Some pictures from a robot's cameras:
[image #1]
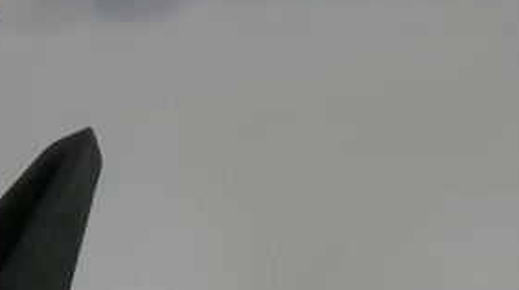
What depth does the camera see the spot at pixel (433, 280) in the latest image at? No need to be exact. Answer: 10 inches
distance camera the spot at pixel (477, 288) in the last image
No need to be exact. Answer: 10 inches
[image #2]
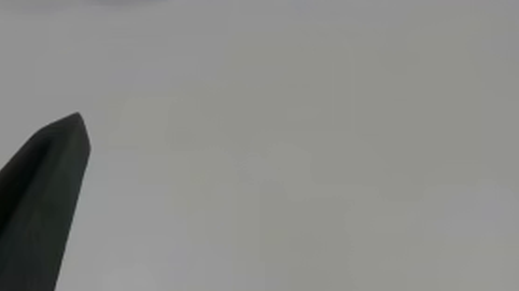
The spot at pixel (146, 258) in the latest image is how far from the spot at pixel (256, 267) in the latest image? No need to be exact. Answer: 2 inches
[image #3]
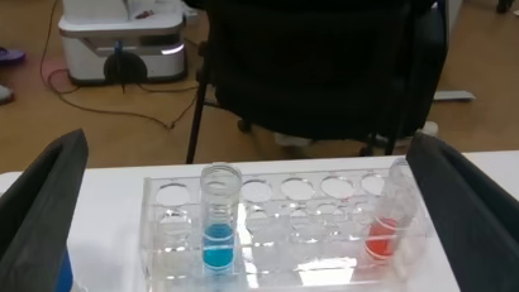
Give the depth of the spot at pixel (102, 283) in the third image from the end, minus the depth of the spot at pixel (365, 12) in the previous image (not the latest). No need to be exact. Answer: -6 inches
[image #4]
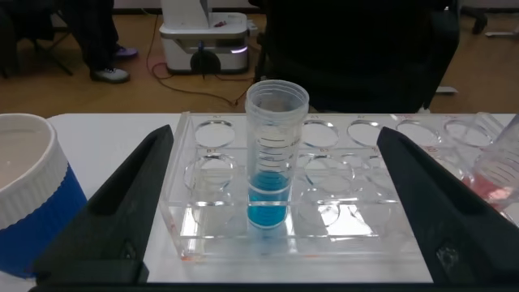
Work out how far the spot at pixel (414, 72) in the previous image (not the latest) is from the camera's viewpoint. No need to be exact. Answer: 40 inches
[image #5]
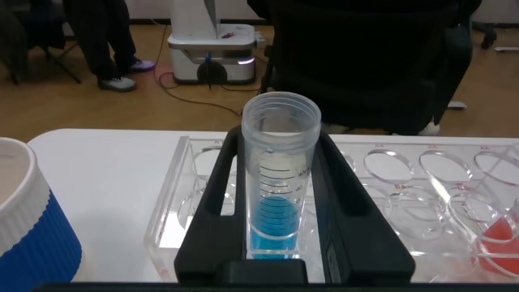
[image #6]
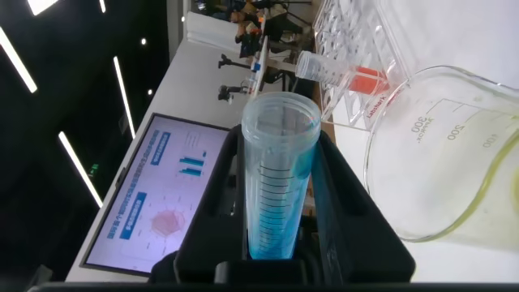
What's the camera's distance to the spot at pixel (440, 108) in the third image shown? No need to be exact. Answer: 77 inches
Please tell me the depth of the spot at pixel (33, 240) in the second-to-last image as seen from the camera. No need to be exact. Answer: 5 inches
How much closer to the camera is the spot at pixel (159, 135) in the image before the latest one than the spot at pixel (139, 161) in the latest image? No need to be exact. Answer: 108 inches
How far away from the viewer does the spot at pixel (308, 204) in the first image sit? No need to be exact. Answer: 12 inches
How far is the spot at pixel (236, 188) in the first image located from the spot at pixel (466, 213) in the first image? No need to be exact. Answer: 5 inches
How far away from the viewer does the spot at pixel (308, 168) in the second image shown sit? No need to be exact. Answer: 13 inches
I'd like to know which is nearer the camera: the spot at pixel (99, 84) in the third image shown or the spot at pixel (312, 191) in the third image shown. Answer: the spot at pixel (312, 191) in the third image shown
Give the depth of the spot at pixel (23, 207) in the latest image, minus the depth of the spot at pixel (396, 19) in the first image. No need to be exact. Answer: 109 inches
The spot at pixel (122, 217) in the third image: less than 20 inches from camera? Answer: yes
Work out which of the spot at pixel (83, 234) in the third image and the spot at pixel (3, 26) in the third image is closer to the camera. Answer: the spot at pixel (83, 234) in the third image
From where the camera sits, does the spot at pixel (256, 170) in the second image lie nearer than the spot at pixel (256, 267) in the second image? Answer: no
